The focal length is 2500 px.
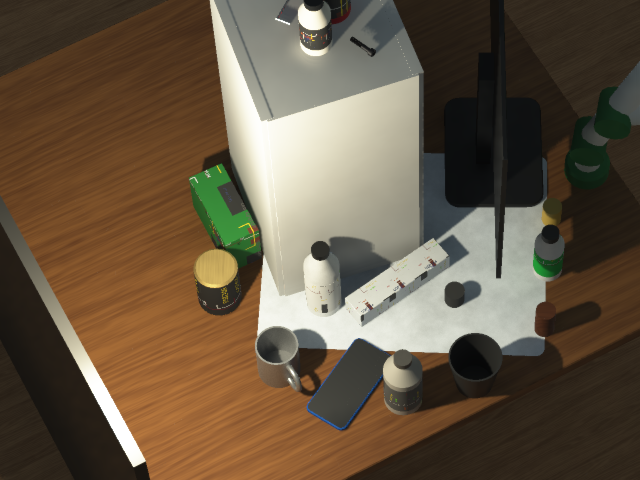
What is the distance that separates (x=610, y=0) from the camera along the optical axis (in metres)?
5.273

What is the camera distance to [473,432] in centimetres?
480.4

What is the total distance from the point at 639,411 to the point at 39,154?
1276mm

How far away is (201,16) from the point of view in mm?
4535

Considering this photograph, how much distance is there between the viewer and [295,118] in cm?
377.3

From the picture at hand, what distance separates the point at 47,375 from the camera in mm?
4287

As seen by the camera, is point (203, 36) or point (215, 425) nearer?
point (215, 425)

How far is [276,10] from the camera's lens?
385.2 centimetres

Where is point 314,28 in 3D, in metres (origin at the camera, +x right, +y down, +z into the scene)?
(-0.008, -0.317, 3.743)

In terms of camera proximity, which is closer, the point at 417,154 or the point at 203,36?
the point at 417,154

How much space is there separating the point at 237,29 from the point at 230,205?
1.546 ft

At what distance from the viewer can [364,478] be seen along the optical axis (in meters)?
4.766

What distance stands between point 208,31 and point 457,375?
861 millimetres

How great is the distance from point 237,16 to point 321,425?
72.2cm

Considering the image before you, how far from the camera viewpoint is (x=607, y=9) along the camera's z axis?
526.3cm

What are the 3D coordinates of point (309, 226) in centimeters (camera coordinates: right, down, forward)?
(-1.7, -2.2, 407.2)

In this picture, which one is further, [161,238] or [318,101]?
[161,238]
